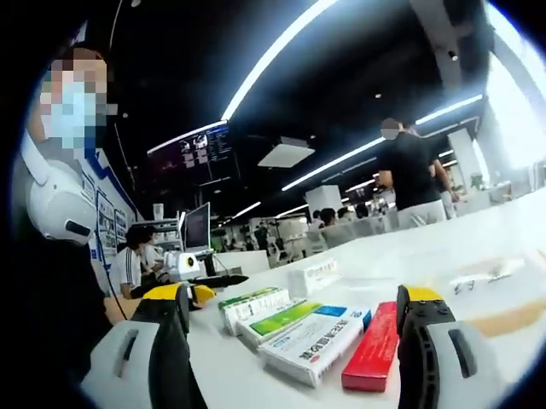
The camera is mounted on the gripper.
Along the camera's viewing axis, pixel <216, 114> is 8 ft out.
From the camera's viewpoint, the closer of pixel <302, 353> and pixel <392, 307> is pixel <302, 353>.
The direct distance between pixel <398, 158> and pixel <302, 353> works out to 5 ft.
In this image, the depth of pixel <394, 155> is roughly 4 ft.
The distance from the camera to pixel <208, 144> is 3 ft.
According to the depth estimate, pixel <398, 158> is 4 ft from the camera.
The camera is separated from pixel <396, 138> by 4 ft.
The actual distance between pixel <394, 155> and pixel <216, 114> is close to 8 ft.
